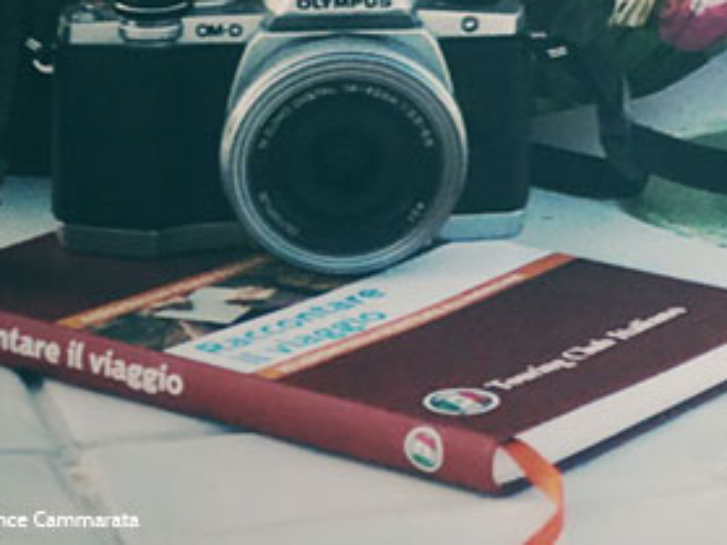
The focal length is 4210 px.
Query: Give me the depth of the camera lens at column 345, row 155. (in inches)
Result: 44.9 inches
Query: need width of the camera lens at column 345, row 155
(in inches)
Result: 2.5 inches
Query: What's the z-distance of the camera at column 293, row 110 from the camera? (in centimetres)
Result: 113.2 centimetres
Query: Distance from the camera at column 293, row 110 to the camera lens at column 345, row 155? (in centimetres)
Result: 2.0 centimetres
